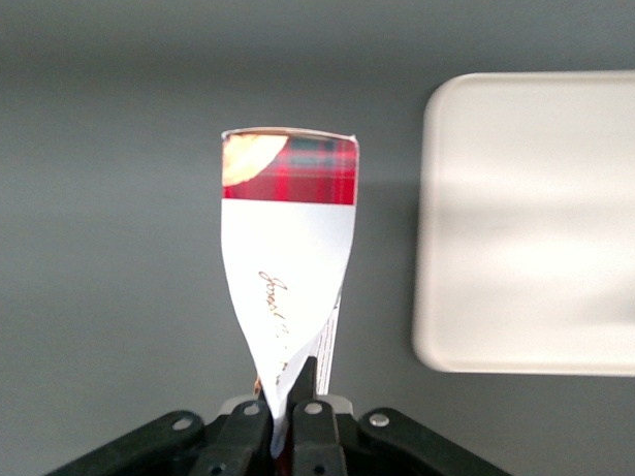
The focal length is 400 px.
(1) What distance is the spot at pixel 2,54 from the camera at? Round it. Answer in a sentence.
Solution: It's about 35 cm away.
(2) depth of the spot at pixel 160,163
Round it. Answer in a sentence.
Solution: The camera is 36 cm from the spot at pixel 160,163.
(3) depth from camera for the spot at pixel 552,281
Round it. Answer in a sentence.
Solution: It's 37 cm away.
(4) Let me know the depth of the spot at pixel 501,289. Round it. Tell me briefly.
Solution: Roughly 37 cm.
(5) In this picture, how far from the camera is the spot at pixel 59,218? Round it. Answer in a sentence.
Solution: The depth is 38 cm.
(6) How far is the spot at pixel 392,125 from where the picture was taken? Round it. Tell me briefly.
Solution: 35 cm, roughly.
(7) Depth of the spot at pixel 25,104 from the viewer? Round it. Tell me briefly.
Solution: 36 cm, roughly.
